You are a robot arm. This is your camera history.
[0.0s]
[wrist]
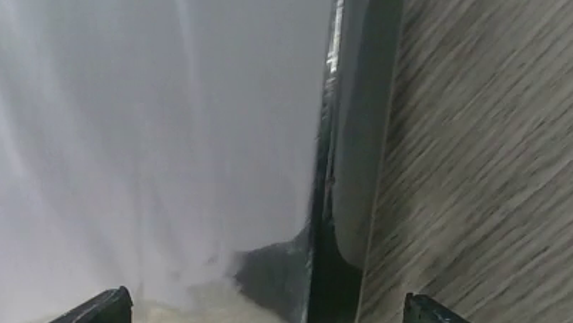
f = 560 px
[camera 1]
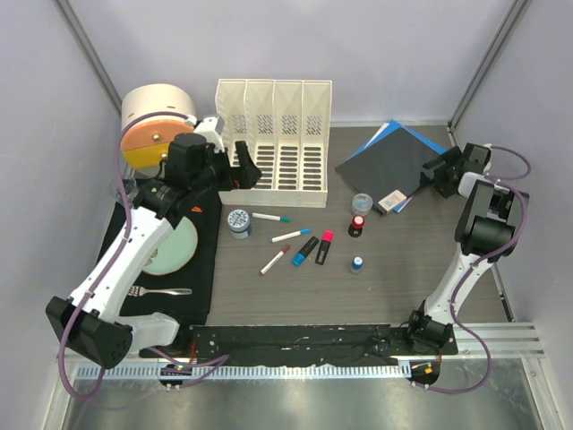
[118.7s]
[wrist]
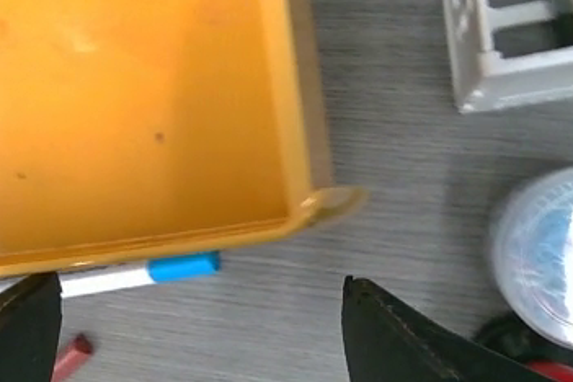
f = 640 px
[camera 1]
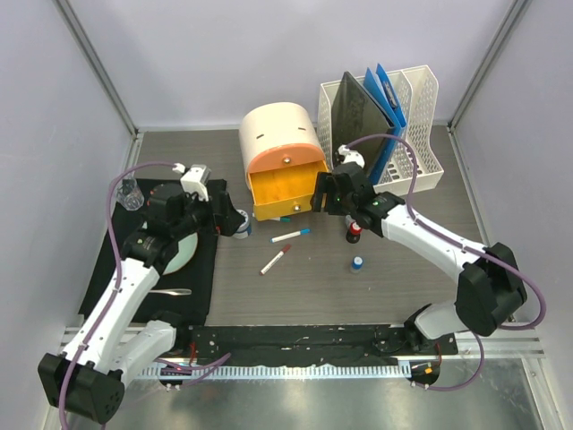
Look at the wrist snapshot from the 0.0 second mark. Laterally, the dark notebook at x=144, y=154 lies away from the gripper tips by 4.0 centimeters left.
